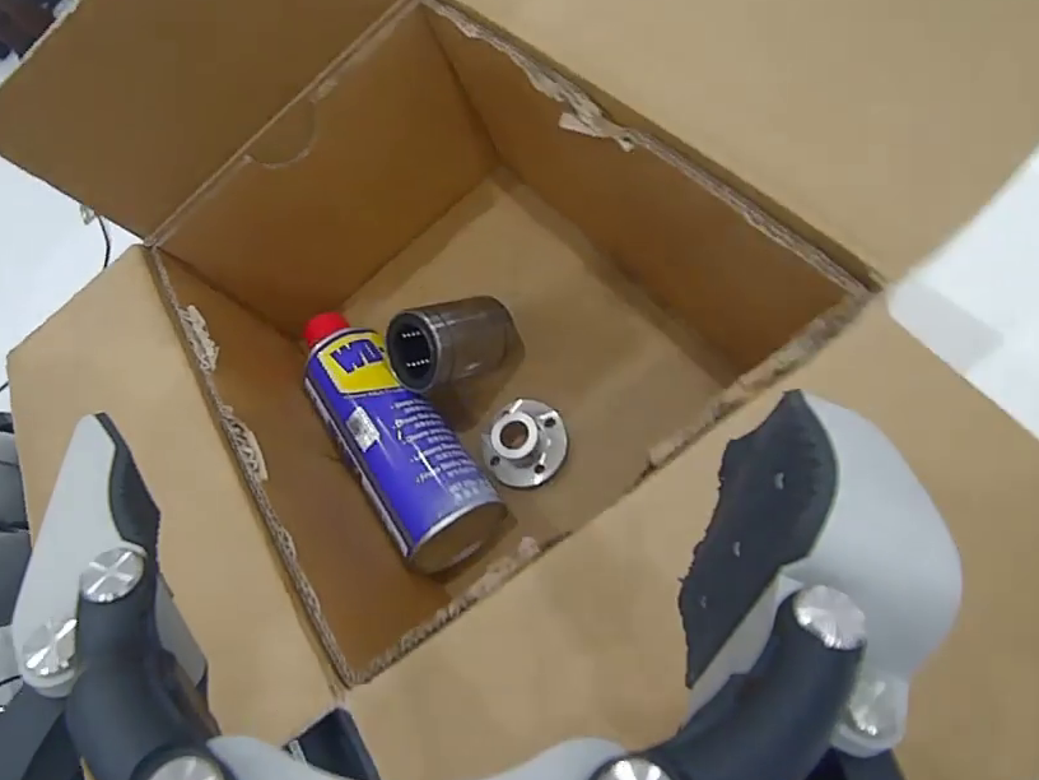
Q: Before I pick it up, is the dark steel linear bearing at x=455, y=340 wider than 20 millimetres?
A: yes
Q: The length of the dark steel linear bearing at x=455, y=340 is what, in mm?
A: 86 millimetres
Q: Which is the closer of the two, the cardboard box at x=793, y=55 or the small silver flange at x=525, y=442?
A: the cardboard box
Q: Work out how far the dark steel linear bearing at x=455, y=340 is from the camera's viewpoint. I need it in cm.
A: 36.0 centimetres
